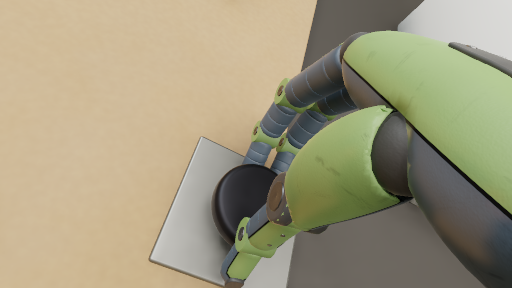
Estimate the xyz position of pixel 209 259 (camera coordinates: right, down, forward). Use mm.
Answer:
(-27, 66, 182)

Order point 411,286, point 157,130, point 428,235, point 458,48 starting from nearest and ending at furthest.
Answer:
point 458,48 < point 157,130 < point 411,286 < point 428,235

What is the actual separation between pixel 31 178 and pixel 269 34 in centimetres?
22.2

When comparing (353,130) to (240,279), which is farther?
(240,279)

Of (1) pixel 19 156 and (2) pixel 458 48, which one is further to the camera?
(1) pixel 19 156

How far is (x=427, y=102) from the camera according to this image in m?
0.070

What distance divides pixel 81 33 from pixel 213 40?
0.097 m

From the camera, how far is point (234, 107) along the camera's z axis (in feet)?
0.792

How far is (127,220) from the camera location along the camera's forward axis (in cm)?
17.4

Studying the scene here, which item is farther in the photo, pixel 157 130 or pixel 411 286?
pixel 411 286

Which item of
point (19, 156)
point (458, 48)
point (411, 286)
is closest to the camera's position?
point (458, 48)

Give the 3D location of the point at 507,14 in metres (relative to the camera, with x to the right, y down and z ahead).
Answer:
(0.219, -0.113, 0.276)

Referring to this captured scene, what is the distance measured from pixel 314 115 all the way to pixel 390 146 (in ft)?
0.375

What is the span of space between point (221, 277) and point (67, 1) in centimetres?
20.8

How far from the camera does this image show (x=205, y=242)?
0.185 meters

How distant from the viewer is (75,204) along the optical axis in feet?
0.544

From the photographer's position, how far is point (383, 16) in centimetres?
44.5

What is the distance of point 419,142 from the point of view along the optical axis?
0.068m

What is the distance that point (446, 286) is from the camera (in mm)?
274

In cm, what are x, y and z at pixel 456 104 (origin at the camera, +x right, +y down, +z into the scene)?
(4.1, -0.8, 6.4)

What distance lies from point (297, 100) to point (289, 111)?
0.014 m

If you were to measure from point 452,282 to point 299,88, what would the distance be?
246 millimetres

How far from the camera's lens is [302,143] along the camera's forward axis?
0.653ft
